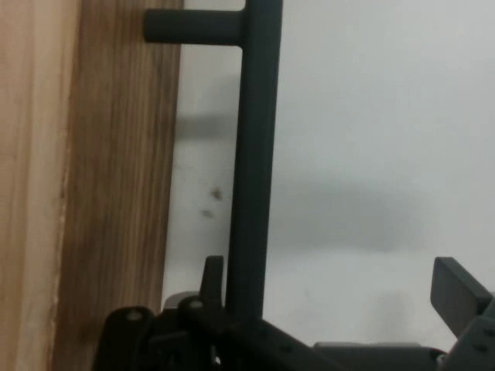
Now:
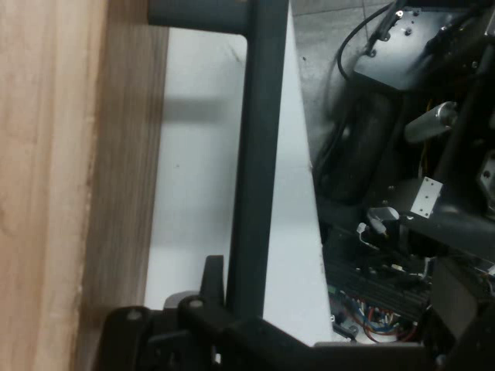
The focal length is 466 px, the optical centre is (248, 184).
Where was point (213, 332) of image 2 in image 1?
on the gripper
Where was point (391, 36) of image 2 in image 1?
out of view
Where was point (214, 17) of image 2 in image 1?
moved
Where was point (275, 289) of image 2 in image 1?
out of view
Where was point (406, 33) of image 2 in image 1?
out of view
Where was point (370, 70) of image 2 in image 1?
out of view
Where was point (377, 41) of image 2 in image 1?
out of view
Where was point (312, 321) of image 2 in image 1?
out of view
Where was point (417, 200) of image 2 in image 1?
out of view
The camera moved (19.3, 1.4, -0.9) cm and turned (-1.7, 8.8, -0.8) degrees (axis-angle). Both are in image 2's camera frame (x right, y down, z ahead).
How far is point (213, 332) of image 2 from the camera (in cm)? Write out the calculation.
Same point in image 1: it moves with the camera, so can't triangulate
Estimated depth ≈ 11.2 cm
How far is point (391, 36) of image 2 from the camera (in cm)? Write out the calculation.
Same point in image 1: out of view, so can't triangulate
Estimated depth ≈ 71.1 cm
